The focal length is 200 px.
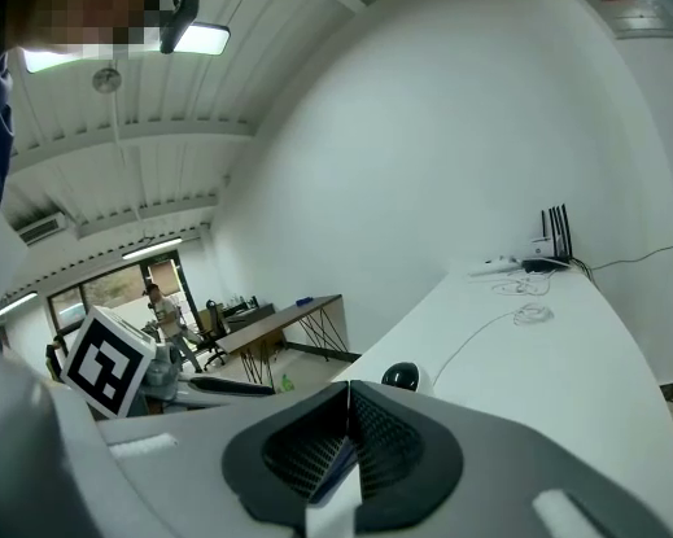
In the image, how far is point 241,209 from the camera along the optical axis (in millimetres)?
2470

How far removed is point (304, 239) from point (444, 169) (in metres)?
1.221

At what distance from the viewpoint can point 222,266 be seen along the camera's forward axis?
12.090 ft

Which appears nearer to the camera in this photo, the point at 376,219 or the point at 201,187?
the point at 376,219

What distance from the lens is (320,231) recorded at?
5.131 feet

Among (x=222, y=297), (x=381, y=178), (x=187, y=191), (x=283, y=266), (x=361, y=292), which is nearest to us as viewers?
(x=381, y=178)

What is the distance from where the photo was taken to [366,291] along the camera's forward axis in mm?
1410

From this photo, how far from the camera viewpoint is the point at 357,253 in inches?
54.35

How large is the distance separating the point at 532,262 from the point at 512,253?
25.7cm

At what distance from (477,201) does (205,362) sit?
4.091m

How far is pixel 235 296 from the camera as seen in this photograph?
364.2 cm

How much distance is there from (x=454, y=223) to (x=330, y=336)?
57.44 inches

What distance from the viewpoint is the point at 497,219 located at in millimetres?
744

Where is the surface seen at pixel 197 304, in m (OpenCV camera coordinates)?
(-3.088, 0.715, 3.861)

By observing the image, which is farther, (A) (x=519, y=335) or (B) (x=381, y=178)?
(B) (x=381, y=178)

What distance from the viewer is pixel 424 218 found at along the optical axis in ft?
3.276

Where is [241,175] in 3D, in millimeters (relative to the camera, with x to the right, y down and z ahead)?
(-1193, -1181, 2273)

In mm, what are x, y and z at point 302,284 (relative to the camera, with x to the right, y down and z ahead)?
(-334, 151, 1925)

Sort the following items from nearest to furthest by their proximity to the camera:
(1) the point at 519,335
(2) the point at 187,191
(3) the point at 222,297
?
(1) the point at 519,335
(2) the point at 187,191
(3) the point at 222,297

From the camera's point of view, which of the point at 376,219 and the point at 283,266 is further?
the point at 283,266

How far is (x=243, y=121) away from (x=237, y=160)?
1.911 feet

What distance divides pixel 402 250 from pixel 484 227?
0.475m

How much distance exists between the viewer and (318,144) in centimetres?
134.7
